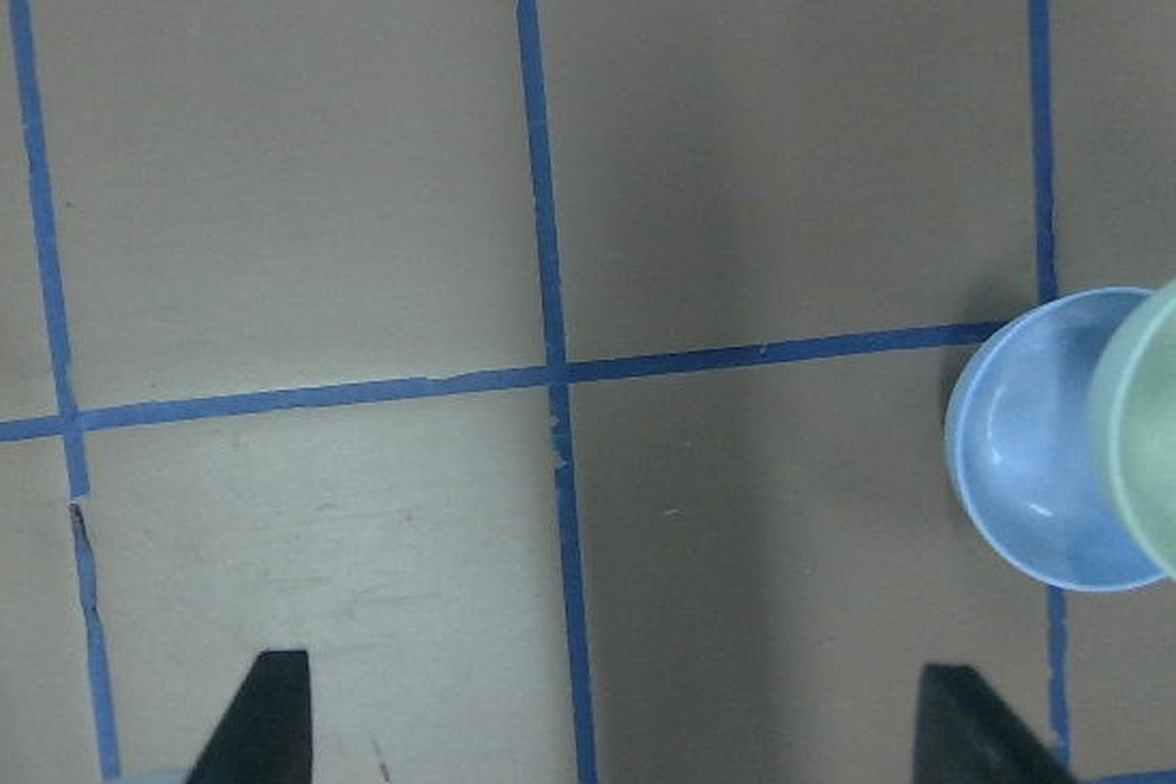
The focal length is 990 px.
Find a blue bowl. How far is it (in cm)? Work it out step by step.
Pixel: (1020, 465)
Endpoints: (1042, 308), (1057, 586)
Size in the image = sqrt((1057 - 1042)^2 + (586 - 308)^2) = 278 px
Physical size ≈ 12.8 cm
Distance = focal length * physical size / size in the image = 990 * 12.8 / 278 = 45.6 cm
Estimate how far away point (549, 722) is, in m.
0.506
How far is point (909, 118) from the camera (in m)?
0.479
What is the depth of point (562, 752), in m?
0.507
